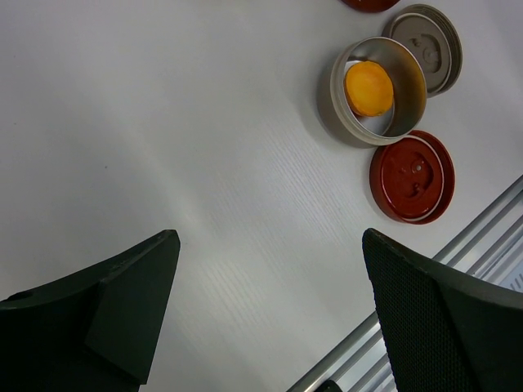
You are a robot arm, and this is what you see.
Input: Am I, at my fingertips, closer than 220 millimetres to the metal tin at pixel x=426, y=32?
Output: No
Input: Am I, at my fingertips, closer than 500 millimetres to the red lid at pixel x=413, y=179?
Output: Yes
